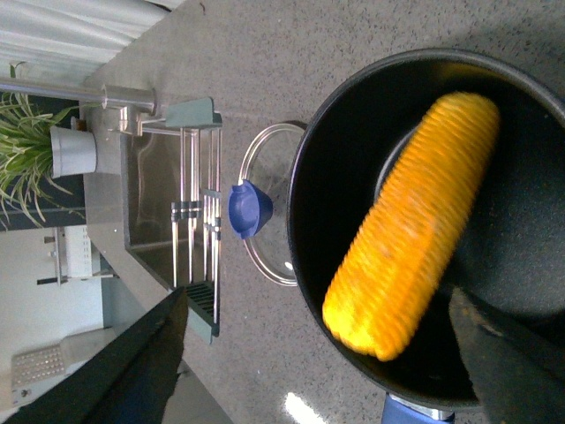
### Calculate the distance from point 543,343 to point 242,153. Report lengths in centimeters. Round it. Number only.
39

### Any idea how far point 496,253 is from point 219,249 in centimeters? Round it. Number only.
38

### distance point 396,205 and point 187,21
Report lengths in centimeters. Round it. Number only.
50

